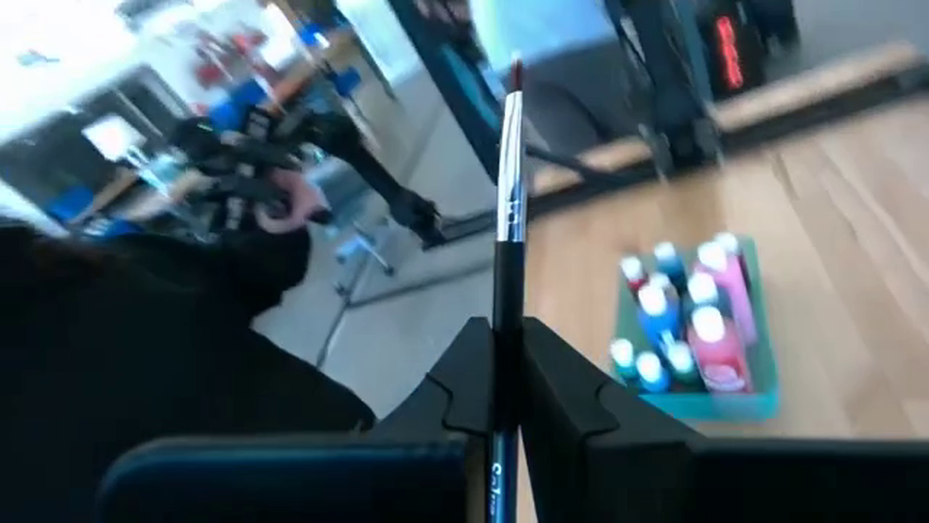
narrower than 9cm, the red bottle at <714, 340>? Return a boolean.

True

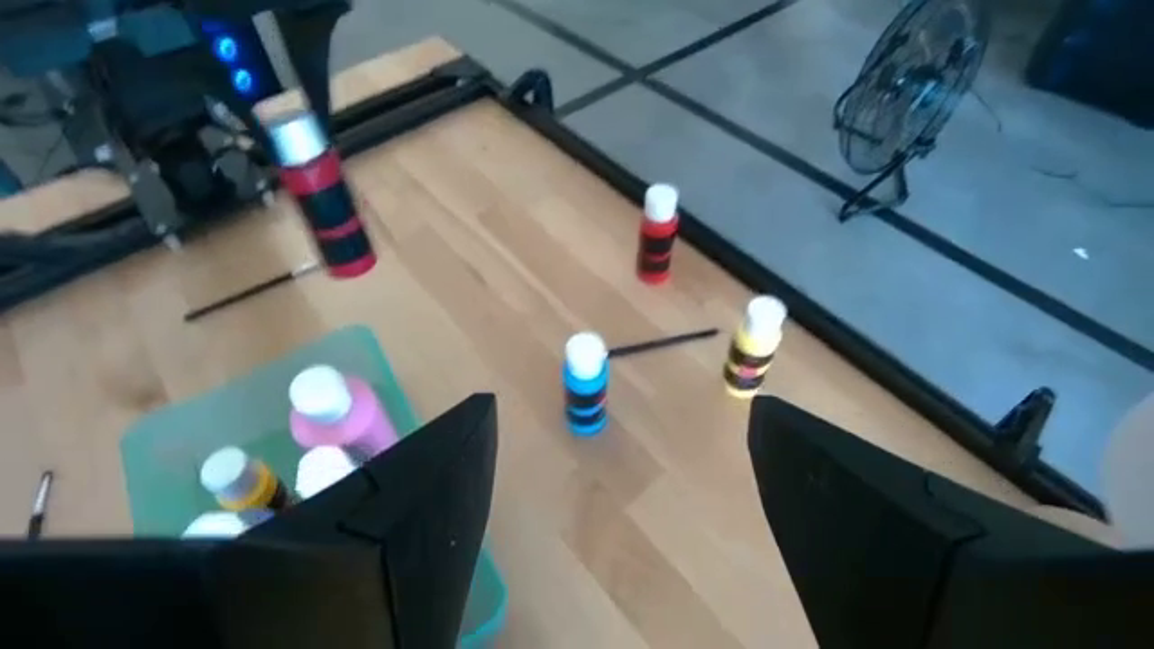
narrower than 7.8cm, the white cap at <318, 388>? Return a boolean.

True

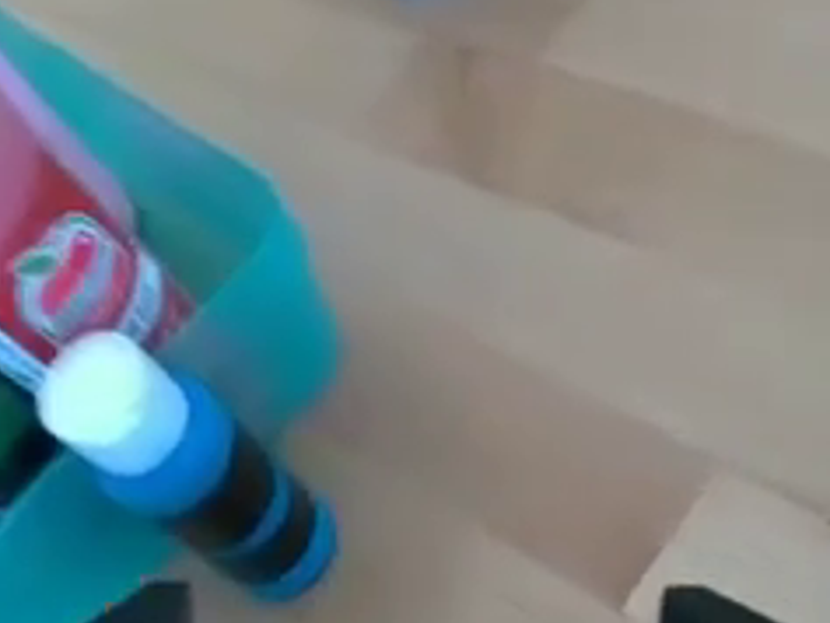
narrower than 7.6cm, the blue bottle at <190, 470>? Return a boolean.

True

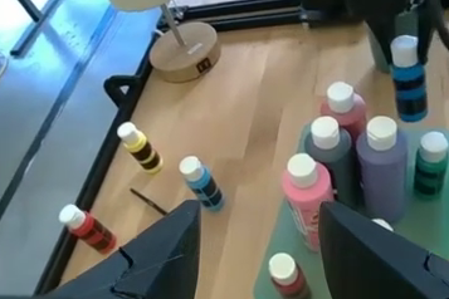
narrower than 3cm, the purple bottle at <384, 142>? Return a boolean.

False

